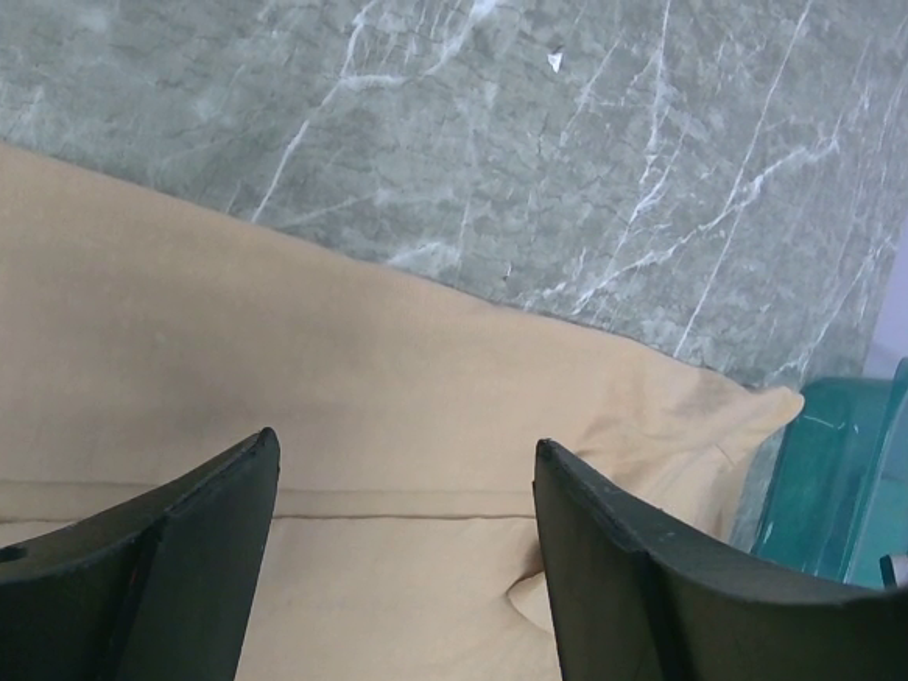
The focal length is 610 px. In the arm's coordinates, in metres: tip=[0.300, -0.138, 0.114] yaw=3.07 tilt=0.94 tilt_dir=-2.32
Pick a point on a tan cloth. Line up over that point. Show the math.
Tan cloth: pixel (125, 328)
Where the gripper would land: (237, 381)
Gap right in the image ≈ -0.037 m
Gap up in the image ≈ 0.022 m
Image right, in the arm's axes = (cos(yaw), sin(yaw)) = (cos(3.07), sin(3.07)) = (-0.997, 0.072)
Image up, in the arm's axes = (-sin(yaw), cos(yaw)) = (-0.072, -0.997)
Move = gap right × image right + gap up × image up = -0.037 × (-0.997, 0.072) + 0.022 × (-0.072, -0.997) = (0.035, -0.025) m
Goal = tip + move = (0.300, -0.138) + (0.035, -0.025) = (0.335, -0.163) m
Length of the move = √(0.035² + (-0.025)²) = 0.043 m
Lined up to begin with (within 0.02 m)? 0.043 ≥ 0.02, so no
